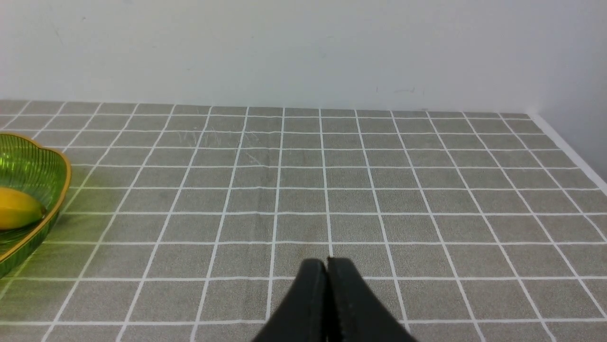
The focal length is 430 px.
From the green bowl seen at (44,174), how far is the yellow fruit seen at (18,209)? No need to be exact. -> They're about 7 centimetres apart.
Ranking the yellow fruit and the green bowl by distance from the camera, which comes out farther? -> Looks like the green bowl.
